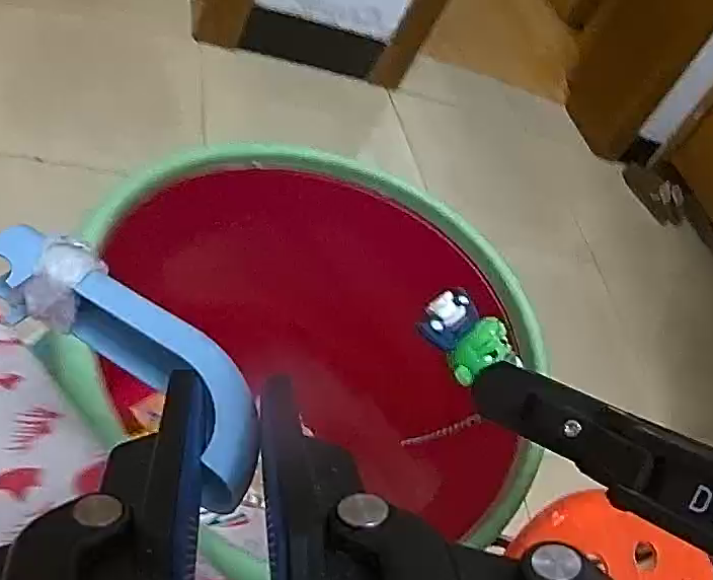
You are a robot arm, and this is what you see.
Say whether the toy at (465, 334) is located less than 0.4 ft from the camera that shot this. Return JSON.
Answer:
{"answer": false}
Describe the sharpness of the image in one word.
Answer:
Soft
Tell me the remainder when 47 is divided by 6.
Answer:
The remainder when 47 is divided by 6 is 5.
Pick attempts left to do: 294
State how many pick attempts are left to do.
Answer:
294 pick attempts
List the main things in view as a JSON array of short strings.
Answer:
["round red table with a green rim", "curved light blue plastic piece", "black gripper jaws", "small green and dark blue toy figures", "orange rounded object with holes", "white cloth with red print", "tiled floor"]
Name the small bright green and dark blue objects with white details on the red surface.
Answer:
small toy figures
What depth would a depth sensor at the camera report for the curved blue plastic strip at (142, 339) in feet? Return JSON.
Answer:
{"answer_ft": 0.4}
